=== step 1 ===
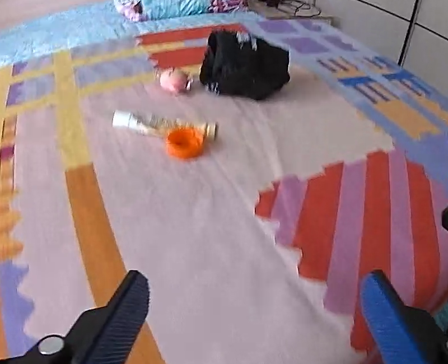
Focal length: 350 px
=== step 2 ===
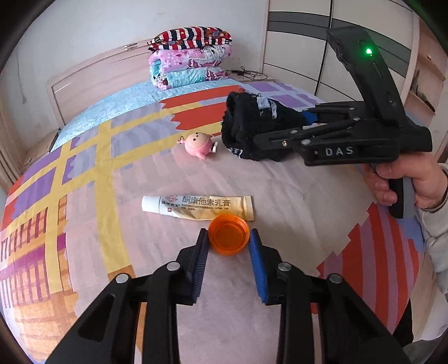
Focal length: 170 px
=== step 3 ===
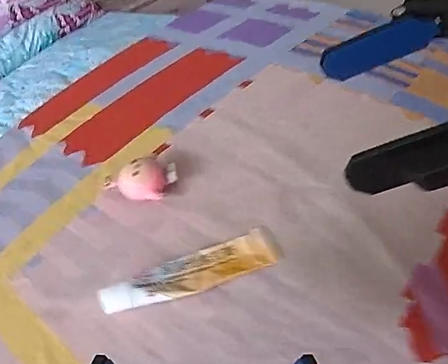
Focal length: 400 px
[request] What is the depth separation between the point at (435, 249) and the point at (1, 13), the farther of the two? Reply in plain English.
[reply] 939mm.
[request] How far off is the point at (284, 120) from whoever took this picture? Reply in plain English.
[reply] The camera is 298mm from the point at (284, 120).
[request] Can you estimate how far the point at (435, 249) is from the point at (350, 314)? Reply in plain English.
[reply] Straight line: 69mm.
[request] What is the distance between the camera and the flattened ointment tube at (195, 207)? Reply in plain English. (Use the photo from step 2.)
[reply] I'd estimate 143mm.
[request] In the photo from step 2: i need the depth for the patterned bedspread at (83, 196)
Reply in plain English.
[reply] 144mm or so.
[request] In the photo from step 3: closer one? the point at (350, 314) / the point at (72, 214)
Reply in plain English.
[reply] The point at (350, 314), it seems.
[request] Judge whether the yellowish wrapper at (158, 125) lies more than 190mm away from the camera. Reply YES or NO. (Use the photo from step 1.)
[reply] YES
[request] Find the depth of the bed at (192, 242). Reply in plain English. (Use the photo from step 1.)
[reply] Roughly 226mm from the viewpoint.
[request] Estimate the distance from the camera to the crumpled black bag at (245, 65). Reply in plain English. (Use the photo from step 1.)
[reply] It's 321mm away.
